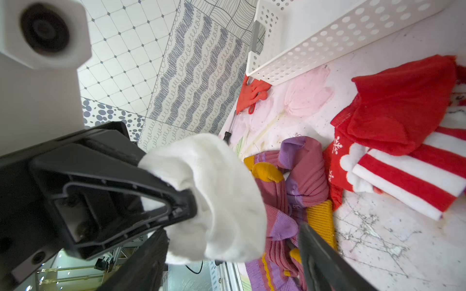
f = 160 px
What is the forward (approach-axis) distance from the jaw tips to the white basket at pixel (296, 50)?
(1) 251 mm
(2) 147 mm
1

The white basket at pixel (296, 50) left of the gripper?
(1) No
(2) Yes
1

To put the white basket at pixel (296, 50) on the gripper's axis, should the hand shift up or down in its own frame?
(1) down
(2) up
2

